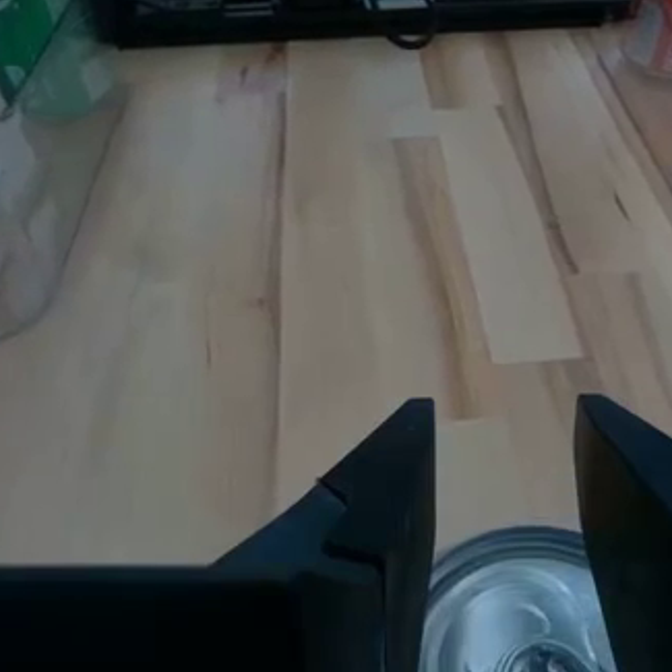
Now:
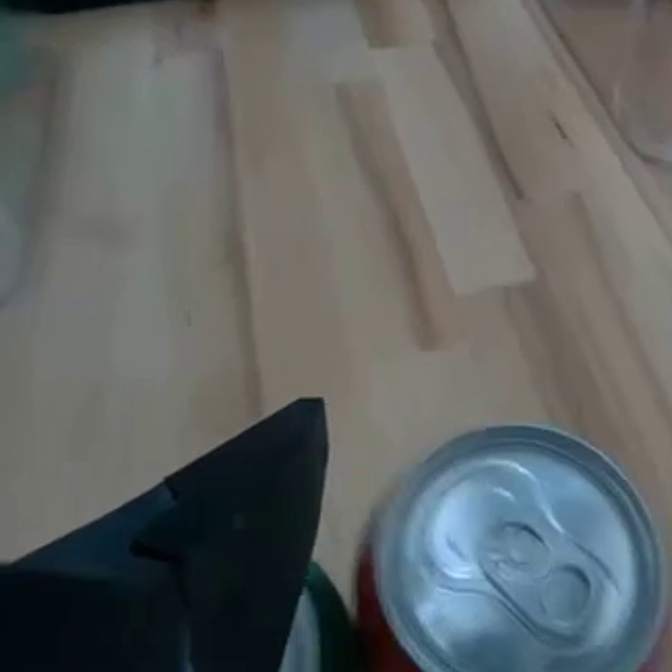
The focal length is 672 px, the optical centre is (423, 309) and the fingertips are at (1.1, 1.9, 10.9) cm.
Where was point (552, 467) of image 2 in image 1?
[581, 581]
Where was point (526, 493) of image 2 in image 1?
[560, 615]
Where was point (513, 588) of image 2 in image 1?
out of view
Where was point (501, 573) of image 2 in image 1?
out of view
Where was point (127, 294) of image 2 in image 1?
[155, 328]
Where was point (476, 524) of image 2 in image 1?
[499, 646]
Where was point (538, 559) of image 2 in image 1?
out of view
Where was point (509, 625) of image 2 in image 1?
out of view
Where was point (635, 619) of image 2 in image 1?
out of view
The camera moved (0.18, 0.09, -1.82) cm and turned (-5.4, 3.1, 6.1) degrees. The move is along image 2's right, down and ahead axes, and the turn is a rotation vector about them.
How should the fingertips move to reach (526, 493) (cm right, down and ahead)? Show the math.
Match in image 1: (560, 615)
Lens distortion: small
Corrected for the turn = (560, 615) rotated by (5.4, -3.1, -6.1) degrees = (545, 525)
Disparity in y = 525 − 493 = 32 px
Pixels from centre = 525 − 309 = 216 px
Depth = (focal length × move down − pixels from centre × move ahead) / disparity = (672 × 0.09 − 216 × (-1.82)) / 32 = (60.48 − (-393.12)) / 32 = 453.6 / 32 = 14.2 cm
Right of the camera = (x − centre x) × depth / focal length = (526 − 423) × 14.2 / 672 = 2.2 cm
Down from the camera = (y − centre y) × depth / focal length = (493 − 309) × 14.2 / 672 = 3.9 cm
From the fingertips = (right, down, depth) − fingertips = (2.2, 3.9, 14.2) − (1.1, 1.9, 10.9) = (1.1, 2.0, 3.3) cm
Between the fingers? no
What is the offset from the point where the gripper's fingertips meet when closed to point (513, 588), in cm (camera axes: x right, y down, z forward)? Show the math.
Match in image 1: out of view, so can't triangulate
Depth by eye ≈ 12.4 cm
Right of the camera = (x − centre x) × depth / focal length = (513 − 423) × 12.4 / 672 = 1.7 cm
Down from the camera = (y − centre y) × depth / focal length = (588 − 309) × 12.4 / 672 = 5.1 cm
From the fingertips = (right, down, depth) − fingertips = (1.7, 5.1, 12.4) − (1.1, 1.9, 10.9) = (0.6, 3.2, 1.5) cm
Between the fingers? no
